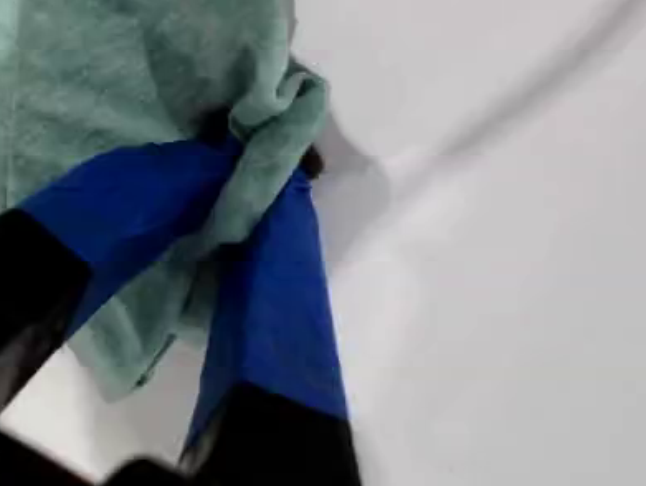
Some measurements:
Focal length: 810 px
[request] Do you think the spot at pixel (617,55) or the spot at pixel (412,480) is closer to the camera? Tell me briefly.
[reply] The spot at pixel (617,55), I think.
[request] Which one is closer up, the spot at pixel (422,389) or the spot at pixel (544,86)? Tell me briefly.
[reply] I'd say the spot at pixel (544,86).
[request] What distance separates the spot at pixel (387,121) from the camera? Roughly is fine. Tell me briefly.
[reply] Depth: 6 in.
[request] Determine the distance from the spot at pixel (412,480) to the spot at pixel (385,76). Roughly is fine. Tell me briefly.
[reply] Best guess: 4 in.
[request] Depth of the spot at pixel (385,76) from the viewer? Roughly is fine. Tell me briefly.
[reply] The spot at pixel (385,76) sits about 6 in away.
